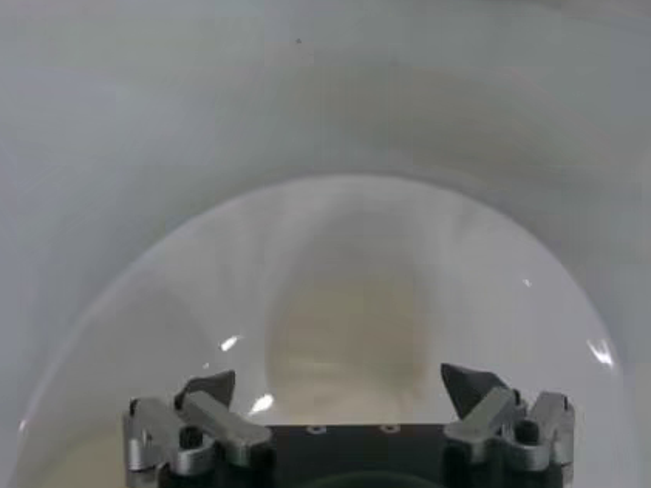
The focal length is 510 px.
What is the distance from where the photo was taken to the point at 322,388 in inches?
10.04

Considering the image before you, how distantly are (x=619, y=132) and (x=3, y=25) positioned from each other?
333 millimetres

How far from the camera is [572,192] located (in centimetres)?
30.0

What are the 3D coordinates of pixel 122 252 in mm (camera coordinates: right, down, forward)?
(-95, 4, 237)

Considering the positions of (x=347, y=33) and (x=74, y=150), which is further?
(x=347, y=33)

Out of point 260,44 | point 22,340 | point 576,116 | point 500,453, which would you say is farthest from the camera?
point 576,116

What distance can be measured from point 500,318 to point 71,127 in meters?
0.234

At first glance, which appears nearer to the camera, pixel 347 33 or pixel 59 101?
pixel 59 101

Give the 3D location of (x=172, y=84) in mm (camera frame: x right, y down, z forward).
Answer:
(-74, -77, 246)

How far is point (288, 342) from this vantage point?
0.819 ft

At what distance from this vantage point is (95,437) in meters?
0.213

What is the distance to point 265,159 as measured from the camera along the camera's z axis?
25.6 centimetres

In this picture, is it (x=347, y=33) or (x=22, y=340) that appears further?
(x=347, y=33)

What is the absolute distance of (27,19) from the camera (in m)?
0.231

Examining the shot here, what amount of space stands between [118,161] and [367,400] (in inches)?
6.70

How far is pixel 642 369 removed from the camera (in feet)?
1.013

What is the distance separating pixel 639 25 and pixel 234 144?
0.850ft

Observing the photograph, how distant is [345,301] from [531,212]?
0.403 feet

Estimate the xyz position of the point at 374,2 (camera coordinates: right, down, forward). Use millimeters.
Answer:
(26, -128, 273)

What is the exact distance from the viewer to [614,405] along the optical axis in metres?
0.279

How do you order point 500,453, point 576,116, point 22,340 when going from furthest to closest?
point 576,116
point 22,340
point 500,453

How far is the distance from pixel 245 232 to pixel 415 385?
0.401ft

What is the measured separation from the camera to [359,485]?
0.134 metres
